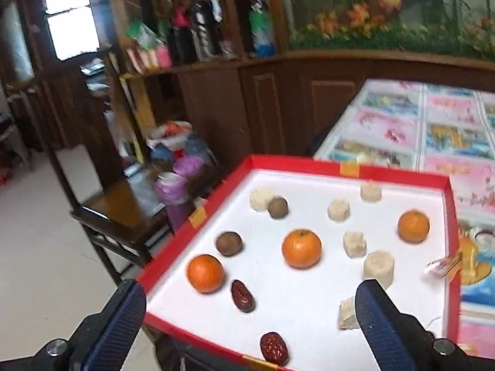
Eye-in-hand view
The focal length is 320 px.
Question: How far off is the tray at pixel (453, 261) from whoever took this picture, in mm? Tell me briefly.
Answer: Estimated at 216 mm.

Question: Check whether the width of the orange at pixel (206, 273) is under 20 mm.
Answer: No.

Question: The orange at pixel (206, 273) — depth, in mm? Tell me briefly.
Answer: Approximately 265 mm.

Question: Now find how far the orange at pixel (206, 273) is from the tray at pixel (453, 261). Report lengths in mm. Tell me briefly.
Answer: That's roughly 211 mm.

